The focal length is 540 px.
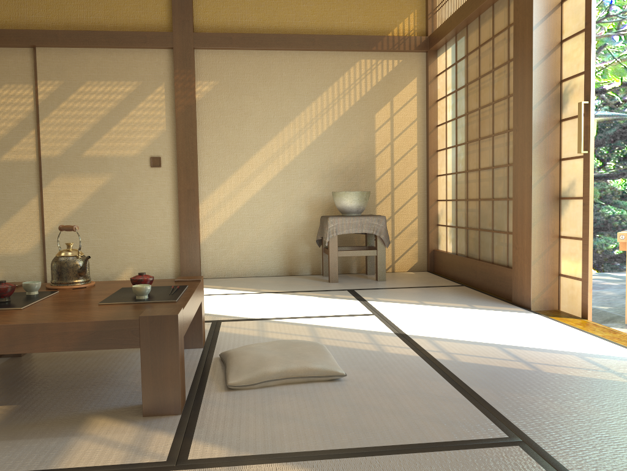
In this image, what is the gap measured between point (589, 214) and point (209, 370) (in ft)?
7.77

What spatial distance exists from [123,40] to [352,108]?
228 cm

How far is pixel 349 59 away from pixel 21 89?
10.4 feet

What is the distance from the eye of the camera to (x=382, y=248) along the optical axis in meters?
4.91

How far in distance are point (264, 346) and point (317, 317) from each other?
1.00 meters

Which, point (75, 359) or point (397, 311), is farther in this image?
point (397, 311)

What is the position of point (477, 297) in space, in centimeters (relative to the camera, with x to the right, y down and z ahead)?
(122, 46, 404)

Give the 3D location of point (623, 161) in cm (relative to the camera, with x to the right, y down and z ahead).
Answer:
(491, -117, 861)

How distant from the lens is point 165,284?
2619 mm

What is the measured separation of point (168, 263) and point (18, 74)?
225 cm

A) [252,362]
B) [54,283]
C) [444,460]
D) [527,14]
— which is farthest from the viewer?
[527,14]

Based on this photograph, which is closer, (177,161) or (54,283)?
(54,283)

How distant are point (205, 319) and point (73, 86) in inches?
120

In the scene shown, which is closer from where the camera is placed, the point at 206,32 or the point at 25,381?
the point at 25,381

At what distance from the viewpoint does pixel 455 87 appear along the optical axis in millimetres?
4973

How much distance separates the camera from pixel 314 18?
211 inches

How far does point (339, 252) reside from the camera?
4.88 metres

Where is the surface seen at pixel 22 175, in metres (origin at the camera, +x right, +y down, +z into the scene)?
(-2.77, -0.57, 5.17)

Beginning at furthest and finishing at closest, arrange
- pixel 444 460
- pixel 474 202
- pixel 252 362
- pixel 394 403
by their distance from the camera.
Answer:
pixel 474 202 → pixel 252 362 → pixel 394 403 → pixel 444 460

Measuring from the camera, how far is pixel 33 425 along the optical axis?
1809 millimetres

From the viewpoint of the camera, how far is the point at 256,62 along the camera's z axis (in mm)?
5327

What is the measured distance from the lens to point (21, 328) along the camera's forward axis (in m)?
1.80

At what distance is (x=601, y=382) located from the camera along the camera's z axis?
2123mm
